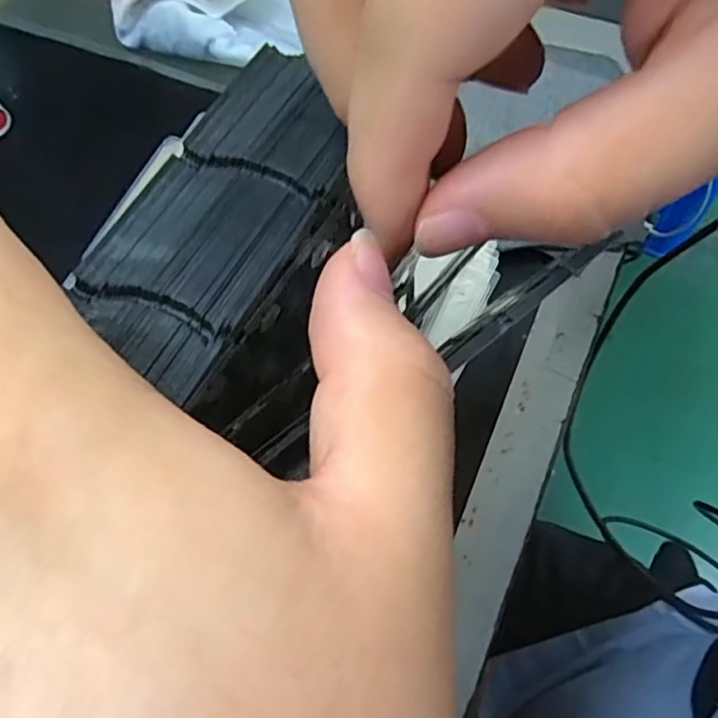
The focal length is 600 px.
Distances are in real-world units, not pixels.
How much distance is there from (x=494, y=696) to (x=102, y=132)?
0.429 meters

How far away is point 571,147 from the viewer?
0.329 feet

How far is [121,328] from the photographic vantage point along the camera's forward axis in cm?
10.8

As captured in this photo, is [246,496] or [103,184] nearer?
[246,496]

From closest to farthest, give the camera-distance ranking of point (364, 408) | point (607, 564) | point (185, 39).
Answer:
point (364, 408) < point (185, 39) < point (607, 564)

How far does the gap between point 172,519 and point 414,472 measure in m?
0.033

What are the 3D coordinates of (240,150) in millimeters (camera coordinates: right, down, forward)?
(-25, -43, 126)

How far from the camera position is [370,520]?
0.077 metres

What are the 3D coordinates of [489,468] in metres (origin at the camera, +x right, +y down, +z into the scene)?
(0.053, 0.045, 0.245)

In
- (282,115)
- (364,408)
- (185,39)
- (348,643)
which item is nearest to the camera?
(348,643)

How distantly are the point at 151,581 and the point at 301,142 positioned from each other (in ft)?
0.310

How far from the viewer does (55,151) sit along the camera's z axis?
0.375 meters

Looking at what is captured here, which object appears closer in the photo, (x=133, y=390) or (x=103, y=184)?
(x=133, y=390)

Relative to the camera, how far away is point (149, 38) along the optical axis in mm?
328

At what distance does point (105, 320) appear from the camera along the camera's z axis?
0.109 meters

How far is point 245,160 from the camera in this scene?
0.415 ft

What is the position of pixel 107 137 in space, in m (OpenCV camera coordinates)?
(-0.161, -0.140, 0.387)

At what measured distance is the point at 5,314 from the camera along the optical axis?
7.8cm

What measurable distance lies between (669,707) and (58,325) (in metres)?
0.357

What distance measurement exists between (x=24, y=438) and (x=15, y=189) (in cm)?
36.0

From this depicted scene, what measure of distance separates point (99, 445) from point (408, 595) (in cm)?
4.2

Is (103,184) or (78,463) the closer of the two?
(78,463)

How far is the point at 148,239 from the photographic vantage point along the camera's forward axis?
116 mm
